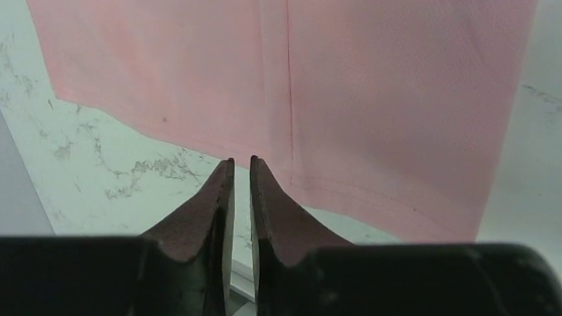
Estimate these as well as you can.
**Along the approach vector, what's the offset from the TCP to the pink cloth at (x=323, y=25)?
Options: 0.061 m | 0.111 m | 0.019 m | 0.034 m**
0.061 m

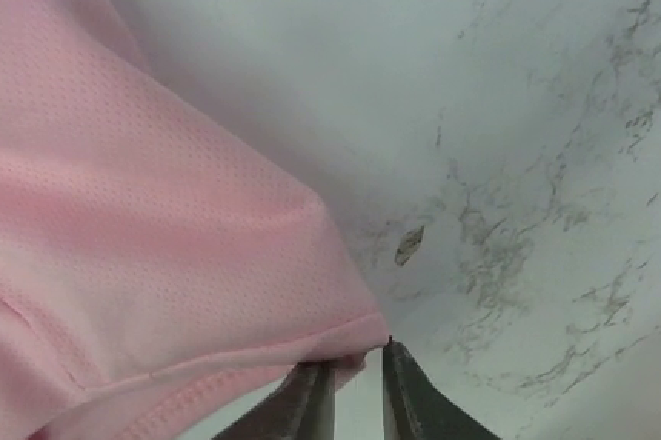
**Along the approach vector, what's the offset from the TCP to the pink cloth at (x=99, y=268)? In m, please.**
0.010 m

